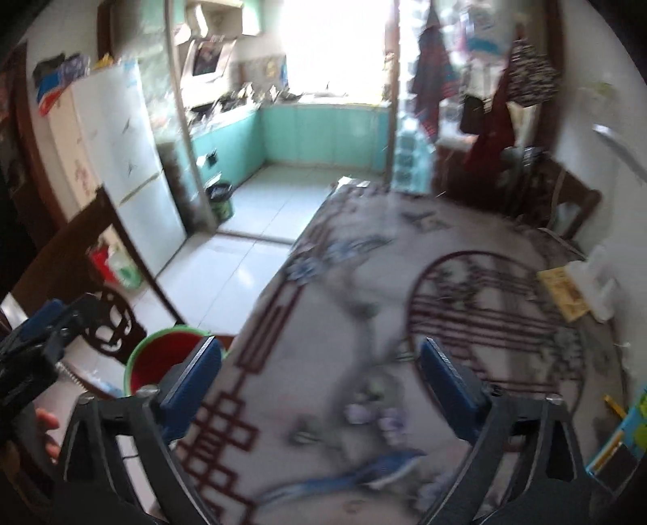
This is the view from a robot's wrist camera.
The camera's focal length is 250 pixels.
- For this image, determine the depth of the point at column 296, row 158.
A) 2.71m
B) 1.44m
- A) 2.71m
- Distance from camera: which is greater, the point at column 273, row 110 or the point at column 180, row 286?
A) the point at column 180, row 286
B) the point at column 273, row 110
- B) the point at column 273, row 110
- how far away is the point at column 289, row 214 from the camera in this shot
A) 8.71m
B) 1.98m
C) 5.32m
D) 3.25m
- B) 1.98m
- please estimate depth for the point at column 294, row 173
A) 10.22m
B) 2.58m
C) 4.08m
D) 6.46m
- B) 2.58m
- Is it the case that the point at column 223, row 112 is closer to the camera than the point at column 305, row 247?
A) No
B) Yes
- A) No
